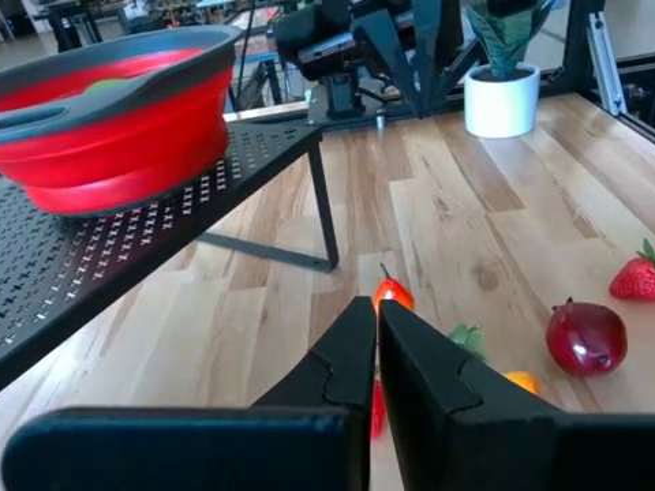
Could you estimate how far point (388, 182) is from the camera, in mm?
550mm
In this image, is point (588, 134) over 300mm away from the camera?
yes
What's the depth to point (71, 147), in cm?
22.5cm
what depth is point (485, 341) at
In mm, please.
320mm
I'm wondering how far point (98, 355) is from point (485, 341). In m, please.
0.315m
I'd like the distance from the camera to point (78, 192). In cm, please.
25.9cm
